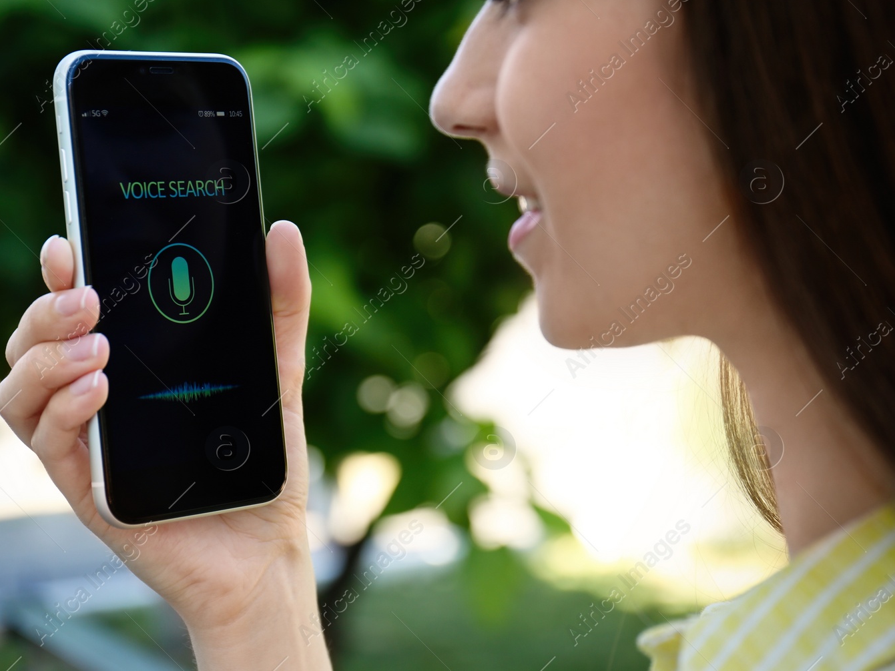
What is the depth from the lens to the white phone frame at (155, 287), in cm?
90.2
